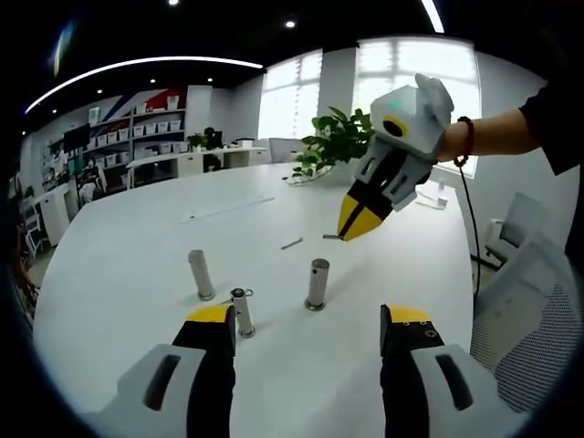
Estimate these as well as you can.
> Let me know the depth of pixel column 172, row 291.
209 mm
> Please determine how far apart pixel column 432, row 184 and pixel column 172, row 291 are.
1693 mm
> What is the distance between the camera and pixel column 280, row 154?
1718 mm
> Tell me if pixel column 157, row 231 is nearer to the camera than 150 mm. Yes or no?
no
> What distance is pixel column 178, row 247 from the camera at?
303 mm
